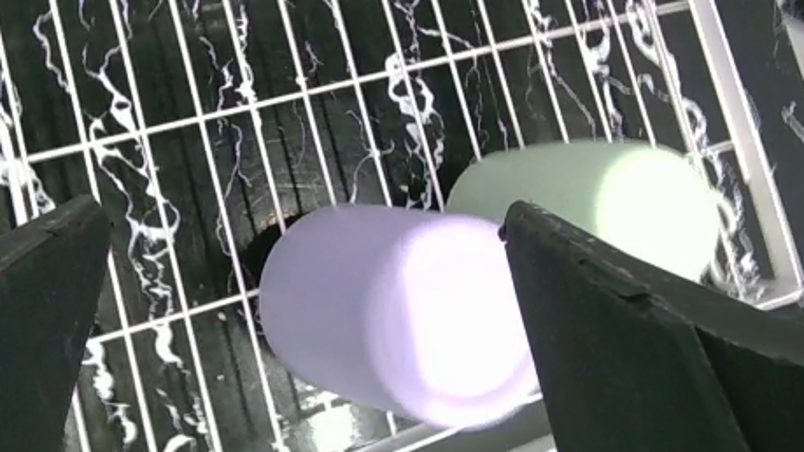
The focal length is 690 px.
Is the gripper's horizontal pixel coordinate larger or smaller than the light green cup's, when x is measured from the left edge of the camera image?
=> smaller
Should the operator aim the camera further left or right to frame the light green cup in the middle?
=> right
